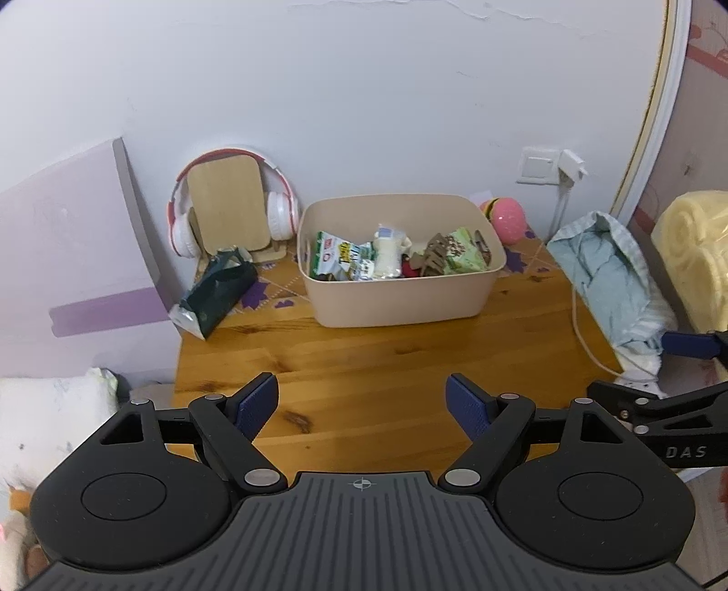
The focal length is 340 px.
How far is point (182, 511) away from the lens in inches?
1.86

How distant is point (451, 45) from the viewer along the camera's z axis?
1.510ft

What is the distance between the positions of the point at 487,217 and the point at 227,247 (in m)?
0.491

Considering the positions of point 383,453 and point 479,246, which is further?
point 479,246

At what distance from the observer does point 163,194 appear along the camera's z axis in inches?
21.35

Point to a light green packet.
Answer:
(462, 252)

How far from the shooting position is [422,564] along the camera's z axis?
40 millimetres

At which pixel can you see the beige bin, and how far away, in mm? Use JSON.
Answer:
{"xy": [401, 296], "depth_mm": 457}

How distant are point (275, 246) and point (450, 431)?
456 mm

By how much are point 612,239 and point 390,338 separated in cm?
62.0

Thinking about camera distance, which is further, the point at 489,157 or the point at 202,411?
the point at 489,157

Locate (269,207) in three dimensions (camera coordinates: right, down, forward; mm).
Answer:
(-177, -174, 577)

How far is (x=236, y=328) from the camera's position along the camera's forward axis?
48.8 centimetres

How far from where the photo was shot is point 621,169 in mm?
715

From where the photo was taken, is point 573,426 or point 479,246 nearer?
point 573,426

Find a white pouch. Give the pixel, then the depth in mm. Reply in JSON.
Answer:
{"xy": [389, 254], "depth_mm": 525}

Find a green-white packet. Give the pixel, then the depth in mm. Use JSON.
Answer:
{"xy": [339, 259], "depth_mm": 530}

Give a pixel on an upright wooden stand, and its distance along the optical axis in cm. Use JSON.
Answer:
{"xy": [227, 209], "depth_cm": 55.9}

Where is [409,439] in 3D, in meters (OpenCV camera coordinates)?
(0.049, 0.158, 0.376)

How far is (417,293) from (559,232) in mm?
498

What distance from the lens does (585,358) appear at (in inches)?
18.33

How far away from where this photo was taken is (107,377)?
2.444 feet
